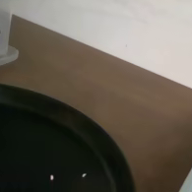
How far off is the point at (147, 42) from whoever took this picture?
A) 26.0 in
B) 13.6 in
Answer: A) 26.0 in
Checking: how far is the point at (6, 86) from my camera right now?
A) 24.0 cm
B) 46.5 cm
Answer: B) 46.5 cm
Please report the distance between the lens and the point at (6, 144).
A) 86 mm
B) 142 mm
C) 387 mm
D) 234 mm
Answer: C) 387 mm
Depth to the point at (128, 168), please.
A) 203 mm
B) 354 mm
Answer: B) 354 mm
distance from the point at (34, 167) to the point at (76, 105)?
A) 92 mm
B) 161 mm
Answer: B) 161 mm
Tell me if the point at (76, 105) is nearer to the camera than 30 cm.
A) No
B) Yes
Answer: A) No
